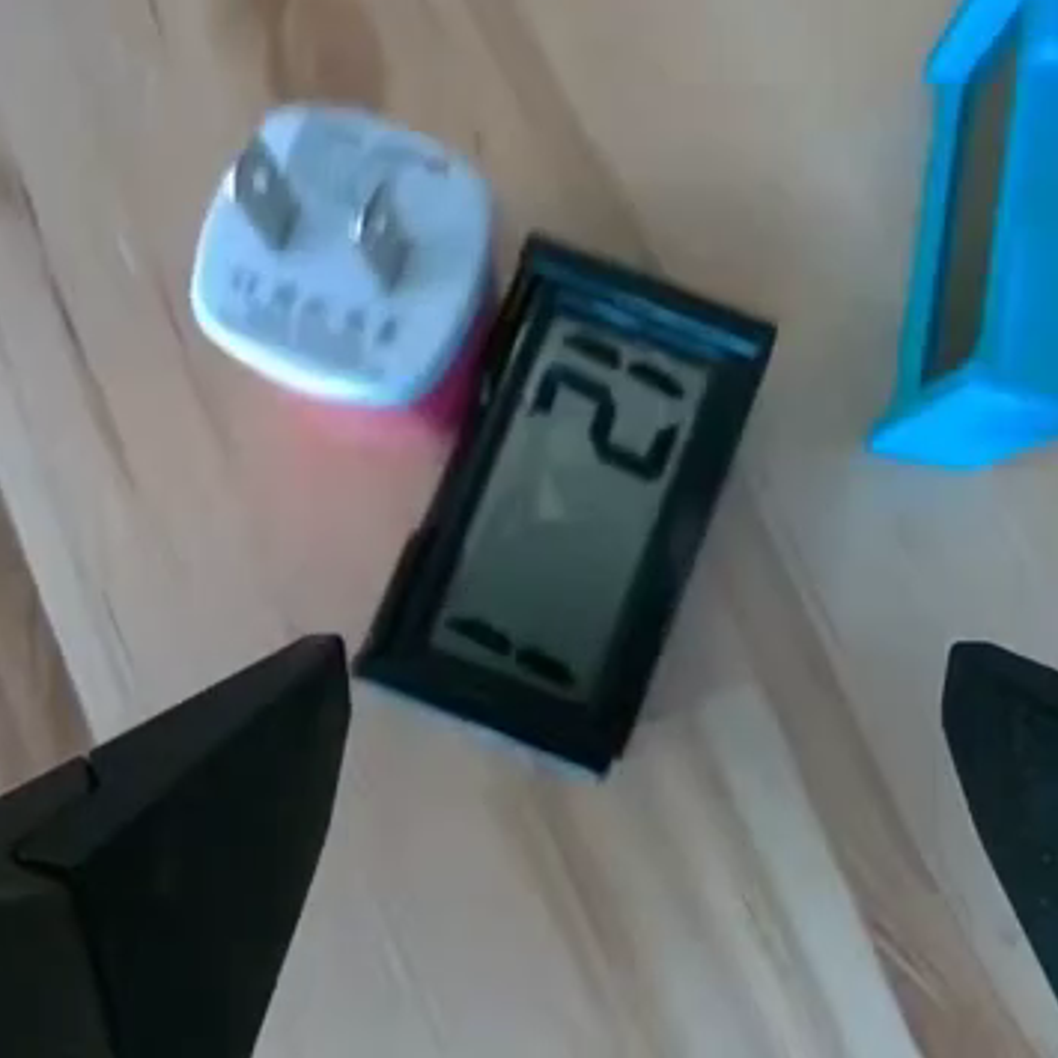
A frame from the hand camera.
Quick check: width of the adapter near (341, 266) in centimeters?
about 3.2 cm
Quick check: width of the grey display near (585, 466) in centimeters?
about 2.2 cm
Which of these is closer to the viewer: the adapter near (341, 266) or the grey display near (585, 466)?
the adapter
